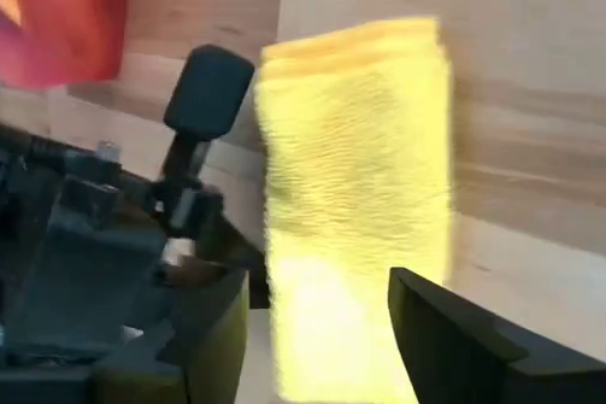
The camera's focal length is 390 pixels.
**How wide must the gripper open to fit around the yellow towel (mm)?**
75

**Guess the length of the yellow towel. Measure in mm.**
161

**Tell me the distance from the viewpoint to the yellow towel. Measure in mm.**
146

